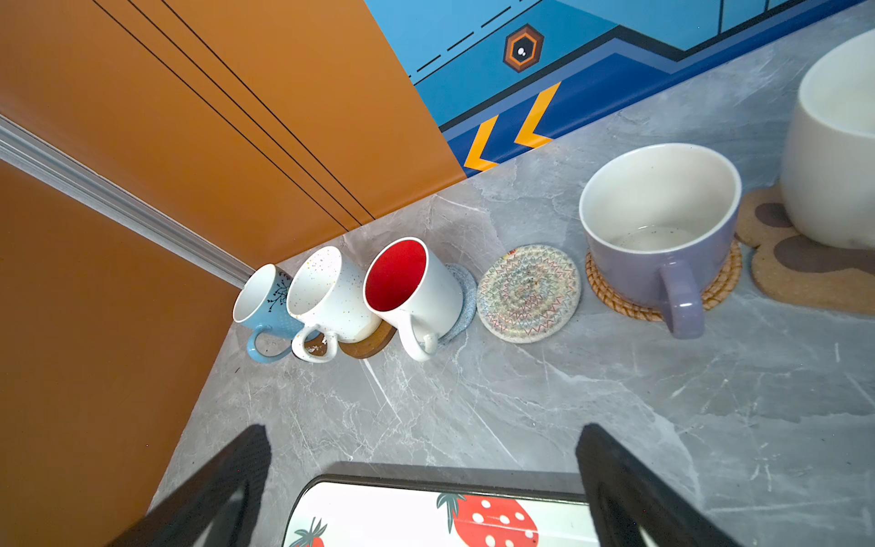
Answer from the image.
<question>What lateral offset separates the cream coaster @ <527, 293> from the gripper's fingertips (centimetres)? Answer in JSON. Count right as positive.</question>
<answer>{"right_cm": 10.7}</answer>
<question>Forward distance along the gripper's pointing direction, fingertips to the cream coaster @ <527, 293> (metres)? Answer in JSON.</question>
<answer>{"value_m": 0.206}</answer>
